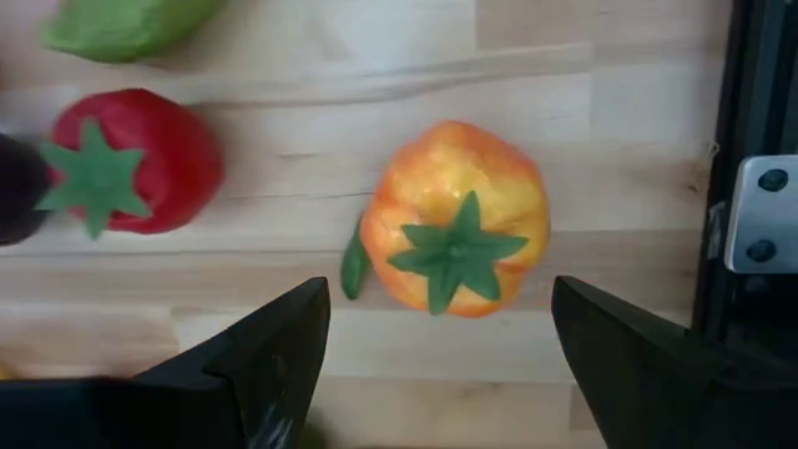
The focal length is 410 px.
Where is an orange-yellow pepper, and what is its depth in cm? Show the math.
Position in the image: (460, 217)
Edge pixels: (416, 307), (500, 139)
Span in the image = sqrt((500 - 416)**2 + (307 - 139)**2) = 188 px
True span ~ 7.2 cm
Depth = focal length * true span / span in the image = 410 * 7.2 / 188 = 15.7 cm
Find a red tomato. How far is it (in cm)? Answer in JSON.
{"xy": [126, 164], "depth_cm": 16.5}
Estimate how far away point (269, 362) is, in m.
0.070
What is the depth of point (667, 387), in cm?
6.6
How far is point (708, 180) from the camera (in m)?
0.185
